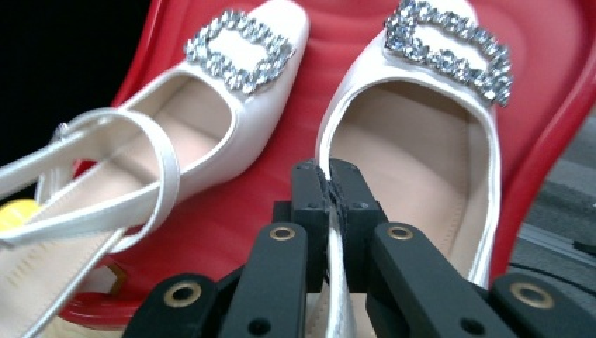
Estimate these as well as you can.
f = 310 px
- nearer of the surface at <167, 38> and the surface at <134, 134>: The surface at <134, 134>
- the surface at <394, 264> distance from lens: 62 mm
- sensor-to-surface at <246, 137> distance: 162 mm
- the surface at <343, 180> observed depth: 96 mm
- the surface at <343, 180> to the surface at <167, 38> straight line: 203 mm
